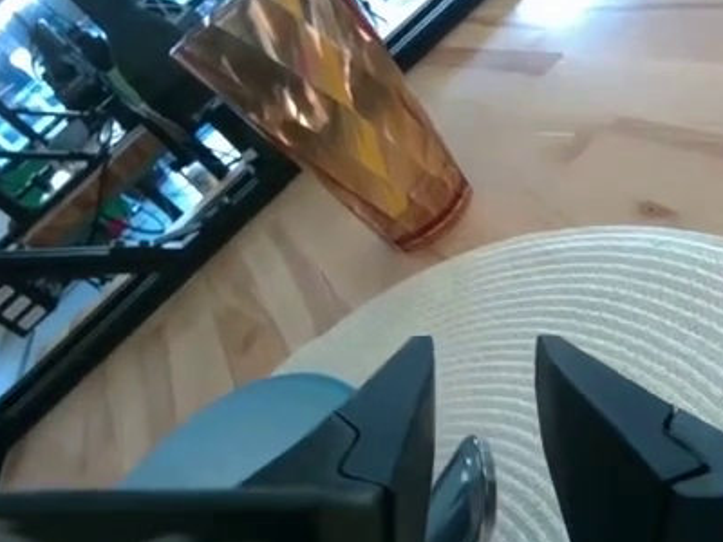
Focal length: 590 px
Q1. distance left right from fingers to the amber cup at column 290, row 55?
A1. 8 cm left.

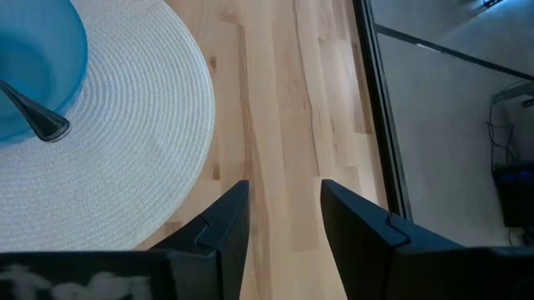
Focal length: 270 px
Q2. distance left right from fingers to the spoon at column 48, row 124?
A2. 17 cm left.

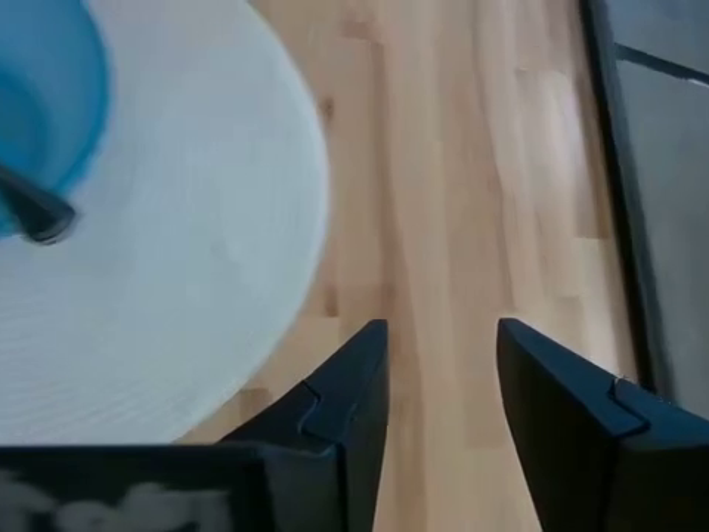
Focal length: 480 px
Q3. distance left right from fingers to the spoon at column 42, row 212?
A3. 16 cm left.

